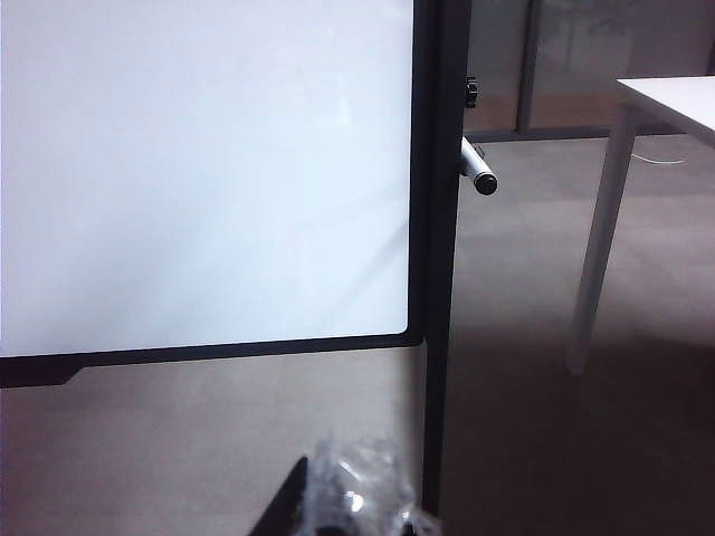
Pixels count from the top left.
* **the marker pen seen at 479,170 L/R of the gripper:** Right
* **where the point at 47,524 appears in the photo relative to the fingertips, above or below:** Below
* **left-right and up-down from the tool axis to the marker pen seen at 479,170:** Right 3.4 in, then down 1.9 in
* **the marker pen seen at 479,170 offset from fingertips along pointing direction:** 11.2 in
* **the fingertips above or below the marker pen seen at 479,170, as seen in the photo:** Below
